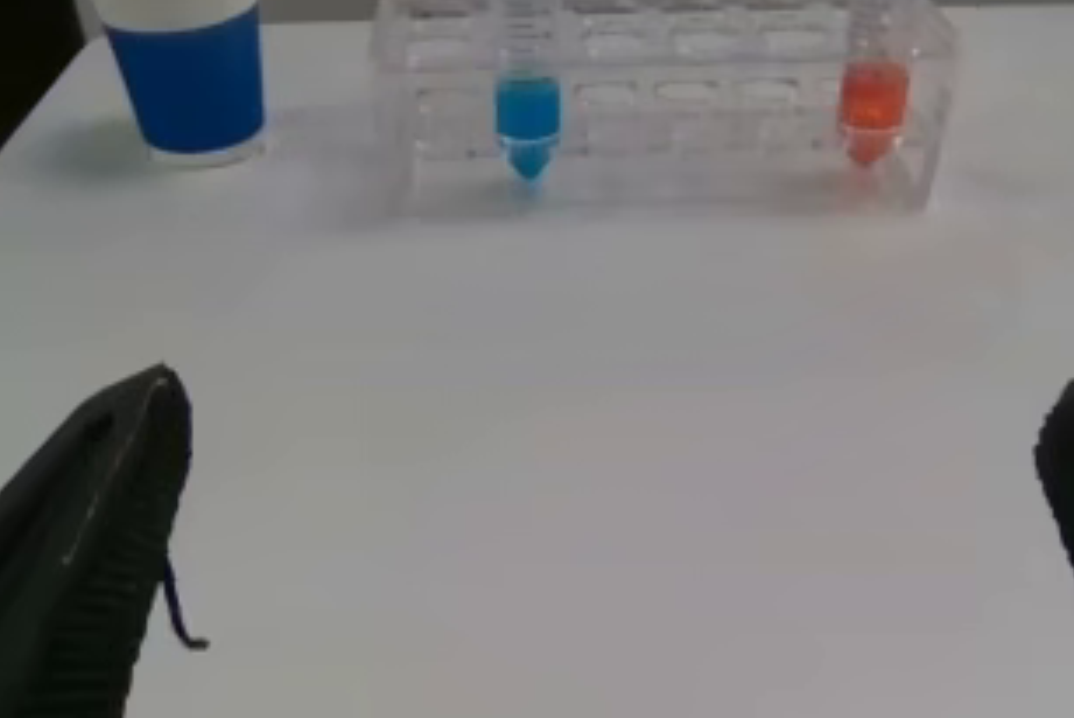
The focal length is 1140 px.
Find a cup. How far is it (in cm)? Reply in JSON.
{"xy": [197, 124], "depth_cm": 52.3}
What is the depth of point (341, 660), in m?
0.313
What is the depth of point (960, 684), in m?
0.301
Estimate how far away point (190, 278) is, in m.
0.465
